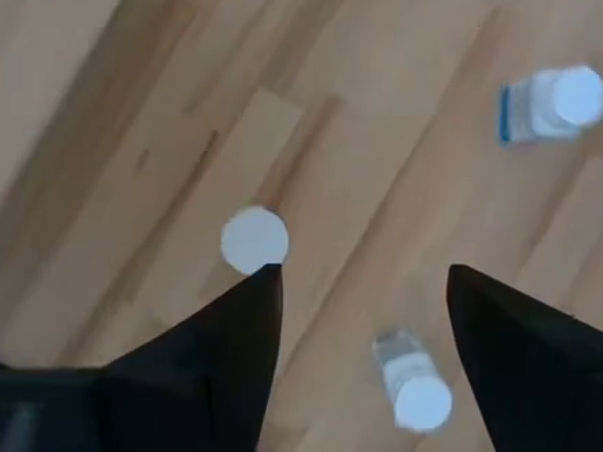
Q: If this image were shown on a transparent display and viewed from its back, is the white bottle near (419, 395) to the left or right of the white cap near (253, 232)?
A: left
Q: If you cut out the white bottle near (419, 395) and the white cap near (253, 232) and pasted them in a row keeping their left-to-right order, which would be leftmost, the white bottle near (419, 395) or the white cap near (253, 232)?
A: the white cap
